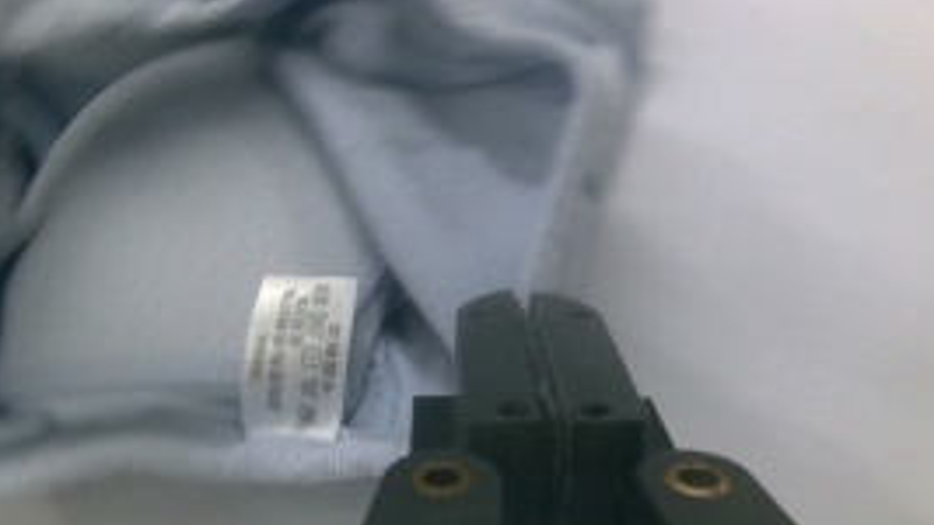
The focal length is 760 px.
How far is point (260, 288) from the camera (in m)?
0.156
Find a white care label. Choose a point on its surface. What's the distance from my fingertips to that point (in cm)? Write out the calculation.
Where the fingertips would meet: at (513, 351), depth ≈ 11.2 cm
White care label: at (295, 351), depth ≈ 14.3 cm
Forward = object depth − fingertip depth = 14.3 − 11.2 = 3.1 cm
Right of the fingertips ≈ -3.8 cm
Down from the fingertips ≈ 0.2 cm
Distance = √(forward² + right² + down²) = √(3.1² + (-3.8)² + 0.2²) = 4.9 cm
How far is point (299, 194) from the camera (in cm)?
17.4
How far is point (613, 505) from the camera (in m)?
0.079
